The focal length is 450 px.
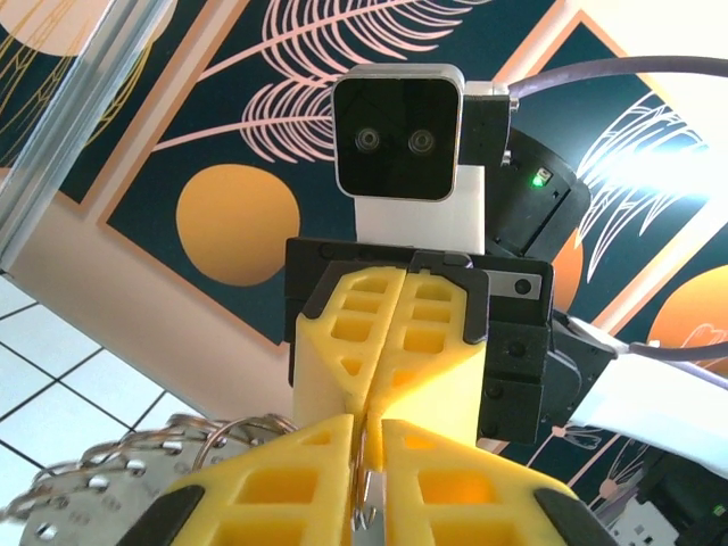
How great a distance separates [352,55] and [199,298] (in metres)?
0.404

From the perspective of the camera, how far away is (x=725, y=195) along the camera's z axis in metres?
0.626

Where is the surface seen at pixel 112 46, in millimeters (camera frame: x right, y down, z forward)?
(-317, -291, 565)

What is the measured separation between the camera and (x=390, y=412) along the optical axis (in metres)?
0.095

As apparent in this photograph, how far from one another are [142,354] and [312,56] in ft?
1.611

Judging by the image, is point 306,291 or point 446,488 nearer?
point 446,488

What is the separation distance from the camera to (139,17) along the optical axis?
0.562 m

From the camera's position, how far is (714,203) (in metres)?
0.629

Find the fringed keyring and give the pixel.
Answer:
(125,484)

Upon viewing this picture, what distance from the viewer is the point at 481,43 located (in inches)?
22.86

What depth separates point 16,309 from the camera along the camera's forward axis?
55.1 cm

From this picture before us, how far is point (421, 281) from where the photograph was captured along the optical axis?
0.464 feet

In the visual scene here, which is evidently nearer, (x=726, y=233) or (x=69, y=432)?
(x=69, y=432)

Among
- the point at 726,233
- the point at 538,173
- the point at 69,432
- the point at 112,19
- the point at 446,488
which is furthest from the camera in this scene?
the point at 726,233

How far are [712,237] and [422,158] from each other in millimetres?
688

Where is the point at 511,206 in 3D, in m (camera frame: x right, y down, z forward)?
(0.076, -0.035, 0.227)

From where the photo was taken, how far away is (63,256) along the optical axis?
657 mm

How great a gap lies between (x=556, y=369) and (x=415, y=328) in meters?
0.157
